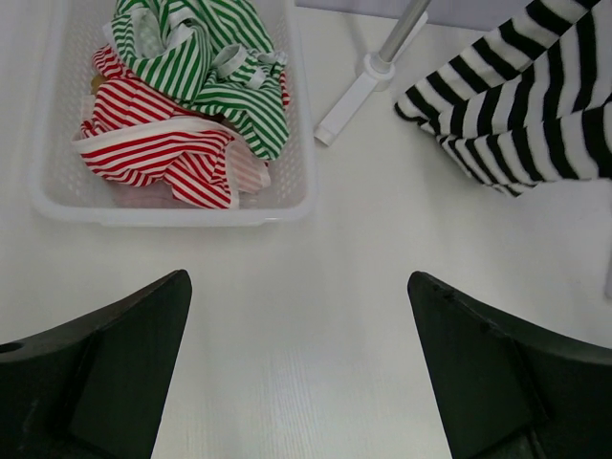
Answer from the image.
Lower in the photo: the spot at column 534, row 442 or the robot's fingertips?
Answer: The spot at column 534, row 442.
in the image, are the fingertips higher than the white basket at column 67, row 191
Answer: No.
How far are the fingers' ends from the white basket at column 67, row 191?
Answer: About 31.3 centimetres.
